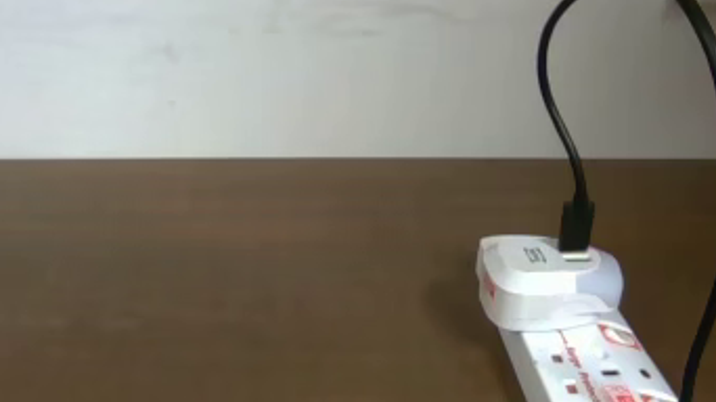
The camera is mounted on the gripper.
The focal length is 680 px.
(1) Say which is nearer to the lens: the spot at 227,218 or the spot at 377,331.
Options: the spot at 377,331 | the spot at 227,218
Solution: the spot at 377,331
(2) Say which is nearer to the lens: the spot at 271,72 or the spot at 449,338.
Options: the spot at 271,72 | the spot at 449,338
Solution: the spot at 449,338
(3) Could you check if the spot at 287,109 is closer to the camera than 100 cm?
Options: Yes | No
Solution: Yes
(4) How long would a straight line from the spot at 377,331 to the spot at 271,72 be?
Options: 15.7 cm | 28.6 cm
Solution: 28.6 cm
(5) Depth reading at the spot at 264,170?
Options: 60.5 cm | 43.0 cm
Solution: 60.5 cm
